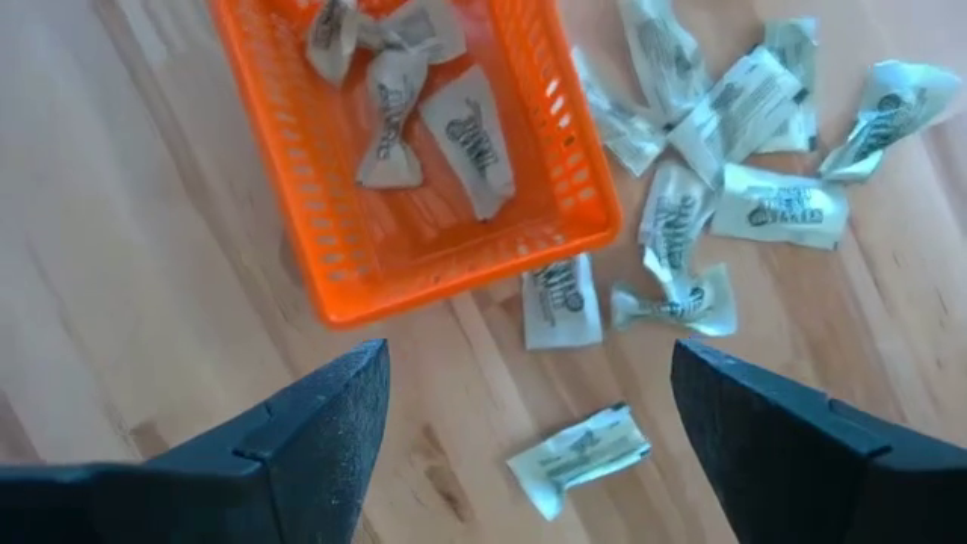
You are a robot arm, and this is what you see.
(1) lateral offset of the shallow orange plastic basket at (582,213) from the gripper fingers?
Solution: Right by 2.6 cm.
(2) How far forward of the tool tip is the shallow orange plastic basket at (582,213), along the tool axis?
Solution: 9.7 cm.
